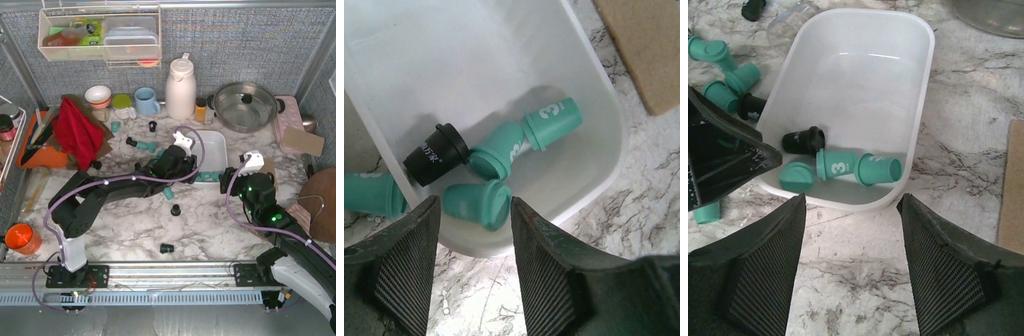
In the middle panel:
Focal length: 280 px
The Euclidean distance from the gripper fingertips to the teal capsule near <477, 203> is 1.5 inches.
